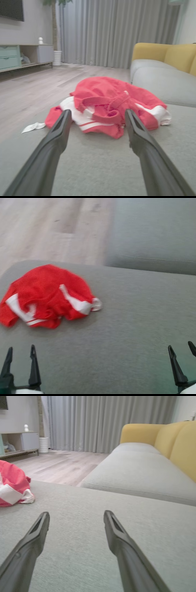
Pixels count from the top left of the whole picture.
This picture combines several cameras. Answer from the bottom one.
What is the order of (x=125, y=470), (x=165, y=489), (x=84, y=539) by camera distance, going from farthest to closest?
(x=125, y=470), (x=165, y=489), (x=84, y=539)

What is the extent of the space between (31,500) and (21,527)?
10.2 centimetres

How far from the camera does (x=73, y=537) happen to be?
23.8 centimetres

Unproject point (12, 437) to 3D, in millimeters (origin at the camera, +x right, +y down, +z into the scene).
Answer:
(-1648, -1111, 2452)

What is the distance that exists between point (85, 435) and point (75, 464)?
1670 mm

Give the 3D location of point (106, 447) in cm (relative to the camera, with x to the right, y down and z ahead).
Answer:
(20.1, -120.8, 374.0)

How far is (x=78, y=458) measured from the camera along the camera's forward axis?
115.70 inches

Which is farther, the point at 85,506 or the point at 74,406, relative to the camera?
the point at 74,406

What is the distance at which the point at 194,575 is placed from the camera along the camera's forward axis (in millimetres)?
203

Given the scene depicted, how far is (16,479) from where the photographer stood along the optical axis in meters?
0.353

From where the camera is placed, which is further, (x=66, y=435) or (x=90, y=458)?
(x=66, y=435)

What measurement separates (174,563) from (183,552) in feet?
0.109

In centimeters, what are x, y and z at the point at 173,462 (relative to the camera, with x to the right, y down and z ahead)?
(66.6, -27.7, 134.7)

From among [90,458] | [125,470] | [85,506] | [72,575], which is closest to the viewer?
[72,575]

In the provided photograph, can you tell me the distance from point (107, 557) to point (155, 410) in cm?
379.9

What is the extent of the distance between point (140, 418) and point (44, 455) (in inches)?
92.92

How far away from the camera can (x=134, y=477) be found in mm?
694

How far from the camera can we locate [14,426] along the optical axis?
2600 millimetres

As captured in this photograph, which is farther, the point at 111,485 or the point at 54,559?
the point at 111,485

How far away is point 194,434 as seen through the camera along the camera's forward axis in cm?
103.6

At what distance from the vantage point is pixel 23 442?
8.083 feet

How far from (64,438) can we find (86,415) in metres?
0.820

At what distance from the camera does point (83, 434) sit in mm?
3717
